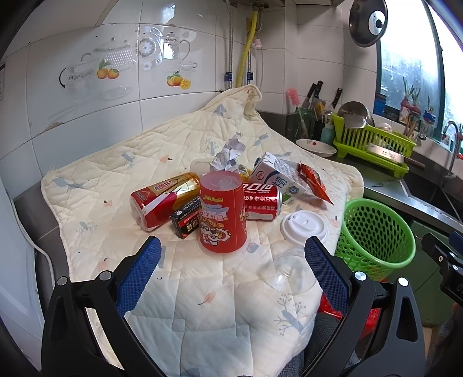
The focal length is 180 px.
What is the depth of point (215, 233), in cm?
23.9
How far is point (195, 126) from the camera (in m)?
0.556
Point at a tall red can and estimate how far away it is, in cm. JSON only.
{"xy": [222, 227], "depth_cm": 23.2}
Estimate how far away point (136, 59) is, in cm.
34.1
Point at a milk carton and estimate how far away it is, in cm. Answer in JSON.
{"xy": [270, 170], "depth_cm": 33.2}
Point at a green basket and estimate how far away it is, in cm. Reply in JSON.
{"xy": [375, 242], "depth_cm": 45.0}
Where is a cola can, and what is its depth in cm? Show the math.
Location: (262, 199)
Edge pixels: (262, 184), (262, 219)
Size in pixels = 219 - 184 = 35 px
Real size ≈ 6.3 cm
Depth = focal length × real size / size in pixels = 180 × 6.3 / 35 = 32.4 cm
